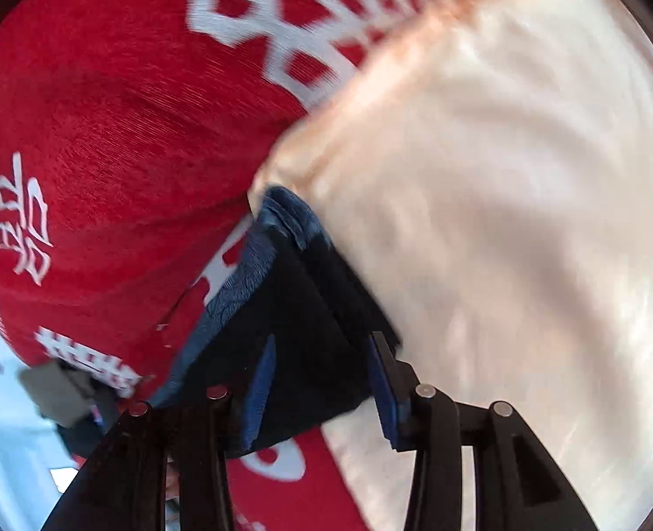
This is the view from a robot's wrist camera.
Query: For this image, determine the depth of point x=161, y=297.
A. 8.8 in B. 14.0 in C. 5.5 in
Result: B
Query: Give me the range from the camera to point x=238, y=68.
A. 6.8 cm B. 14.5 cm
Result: B
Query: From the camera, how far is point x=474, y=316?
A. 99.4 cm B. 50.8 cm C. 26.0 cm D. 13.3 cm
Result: D
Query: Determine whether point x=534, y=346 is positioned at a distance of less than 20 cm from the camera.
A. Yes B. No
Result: A
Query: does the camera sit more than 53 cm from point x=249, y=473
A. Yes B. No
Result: B
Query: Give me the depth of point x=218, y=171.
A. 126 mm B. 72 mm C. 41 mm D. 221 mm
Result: D
